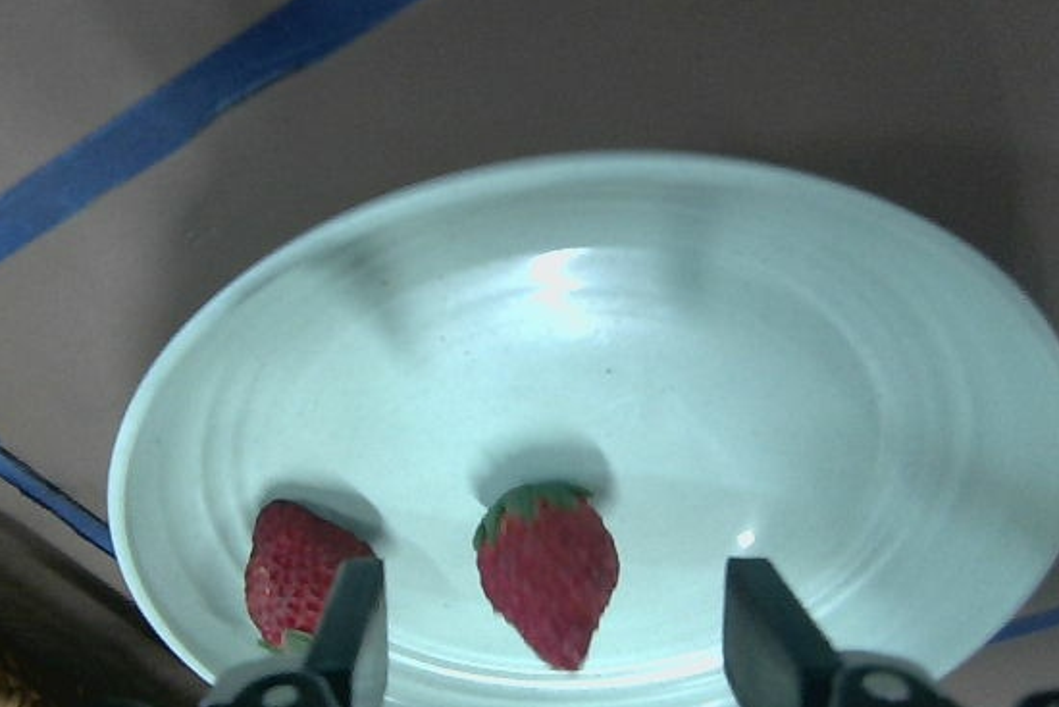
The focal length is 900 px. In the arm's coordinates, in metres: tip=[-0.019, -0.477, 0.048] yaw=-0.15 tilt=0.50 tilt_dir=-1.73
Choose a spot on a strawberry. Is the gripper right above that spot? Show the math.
Strawberry: at (547, 559)
Spot straight below the gripper: (549, 434)
Offset right in the image ≈ 0.000 m
Offset up in the image ≈ -0.024 m
Image right, in the arm's axes = (cos(yaw), sin(yaw)) = (cos(-0.15), sin(-0.15)) = (0.989, -0.149)
Image up, in the arm's axes = (-sin(yaw), cos(yaw)) = (0.149, 0.989)
Move = offset right × image right + offset up × image up = 0.000 × (0.989, -0.149) + (-0.024) × (0.149, 0.989) = (-0.004, -0.024) m
New position = tip + move = (-0.019, -0.477) + (-0.004, -0.024) = (-0.023, -0.501) m
Length of the move = √((-0.004)² + (-0.024)²) = 0.024 m
Lined up (within 0.02 m)? 0.024 ≥ 0.02, so no
